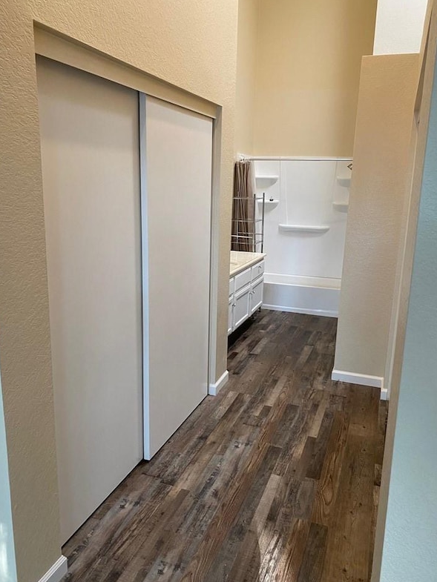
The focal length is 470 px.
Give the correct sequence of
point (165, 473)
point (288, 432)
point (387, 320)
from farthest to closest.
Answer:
point (387, 320), point (288, 432), point (165, 473)

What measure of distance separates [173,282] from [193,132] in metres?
0.87

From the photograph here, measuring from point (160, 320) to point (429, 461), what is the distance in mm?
1730

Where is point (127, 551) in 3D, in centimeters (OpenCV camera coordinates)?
(-38, 108, 195)

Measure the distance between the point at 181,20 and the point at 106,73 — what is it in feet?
2.37

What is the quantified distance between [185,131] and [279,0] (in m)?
4.03

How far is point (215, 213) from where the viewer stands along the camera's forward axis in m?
3.08

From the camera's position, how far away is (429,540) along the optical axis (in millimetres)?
1041

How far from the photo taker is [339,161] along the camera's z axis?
559cm

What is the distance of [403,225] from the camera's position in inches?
119

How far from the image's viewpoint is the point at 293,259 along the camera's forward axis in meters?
6.04

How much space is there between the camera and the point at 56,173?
5.65 ft

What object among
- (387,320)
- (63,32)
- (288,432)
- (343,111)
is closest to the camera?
(63,32)

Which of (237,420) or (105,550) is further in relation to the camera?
(237,420)

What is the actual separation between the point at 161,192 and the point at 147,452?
4.59 feet

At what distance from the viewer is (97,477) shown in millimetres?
2160

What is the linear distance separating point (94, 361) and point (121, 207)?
0.70 m

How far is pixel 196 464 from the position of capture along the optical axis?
257 cm

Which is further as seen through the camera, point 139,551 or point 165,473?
point 165,473

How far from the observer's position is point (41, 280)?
62.1 inches

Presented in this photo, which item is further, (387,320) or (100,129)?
(387,320)

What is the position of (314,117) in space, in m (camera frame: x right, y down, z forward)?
(1.15, -2.09, 5.67)

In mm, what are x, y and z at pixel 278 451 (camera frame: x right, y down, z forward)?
(349, 935, 2716)
